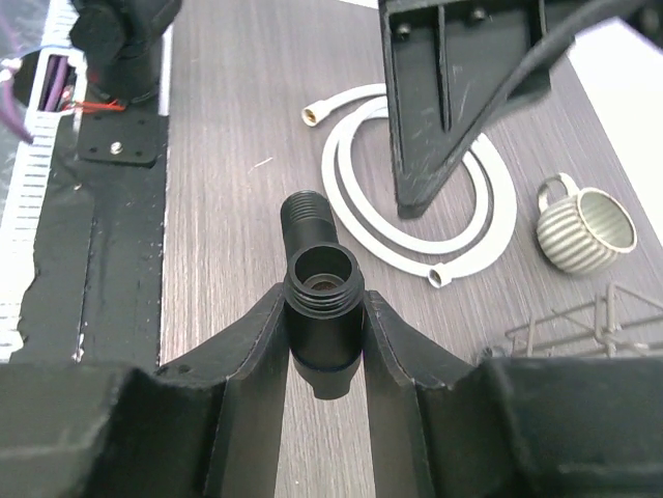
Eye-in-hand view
the black fitting at (307,212) length estimate: 3.0 inches
width of the black fitting at (307,212): 0.9 inches
camera depth of the black fitting at (307,212): 5.8 inches
